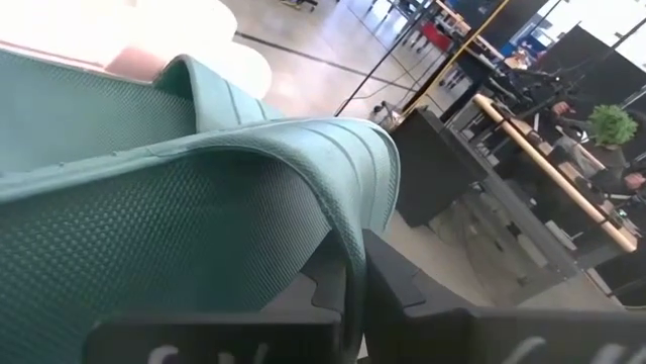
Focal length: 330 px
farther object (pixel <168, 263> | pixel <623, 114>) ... pixel <623, 114>
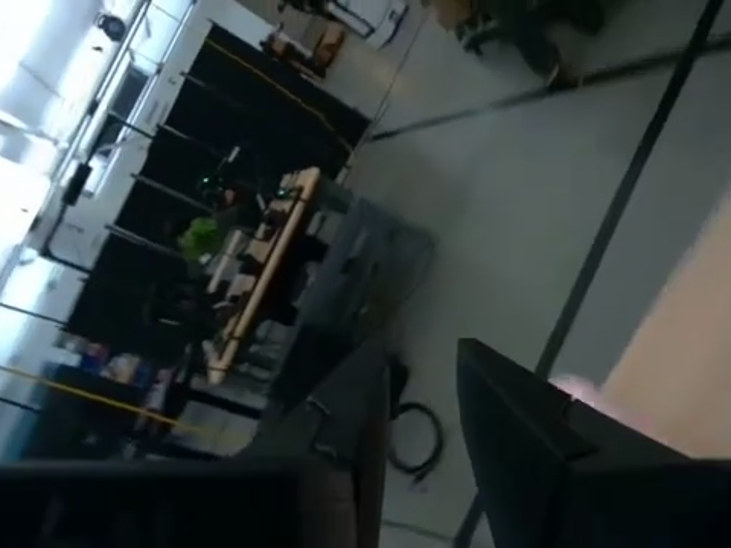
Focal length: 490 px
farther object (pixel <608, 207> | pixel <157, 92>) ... pixel <157, 92>
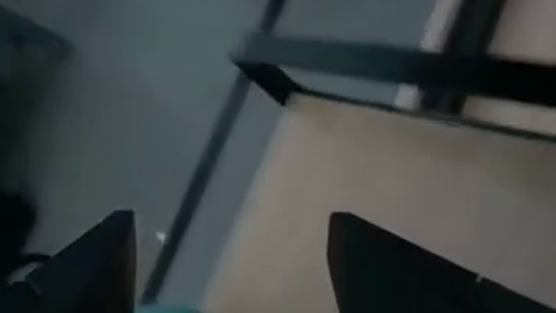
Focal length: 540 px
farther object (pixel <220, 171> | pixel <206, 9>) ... pixel <206, 9>
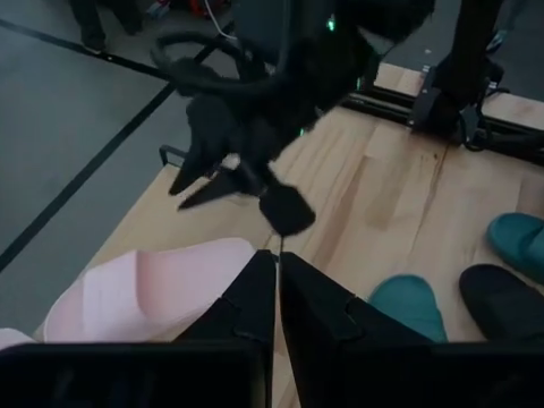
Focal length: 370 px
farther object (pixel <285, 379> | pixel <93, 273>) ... pixel <285, 379>
